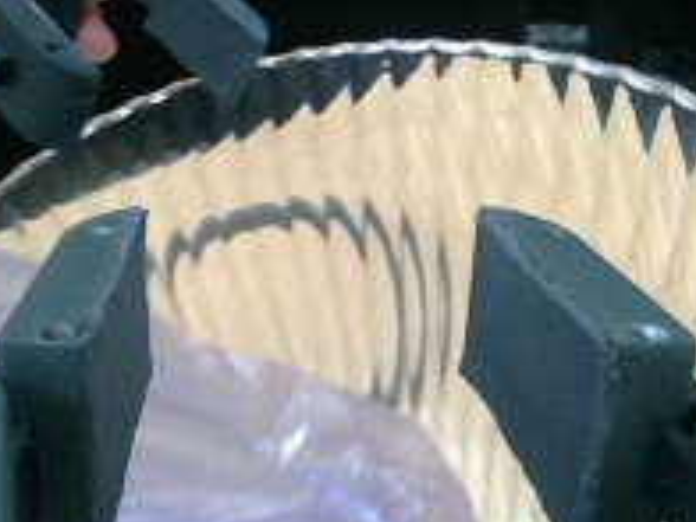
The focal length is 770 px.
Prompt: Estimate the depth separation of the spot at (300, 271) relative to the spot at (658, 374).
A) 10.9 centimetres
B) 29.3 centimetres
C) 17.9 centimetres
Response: C

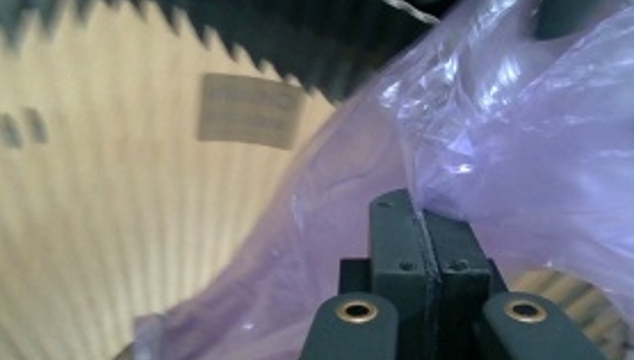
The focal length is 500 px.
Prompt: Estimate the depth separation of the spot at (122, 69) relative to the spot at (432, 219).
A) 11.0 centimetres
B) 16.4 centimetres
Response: A

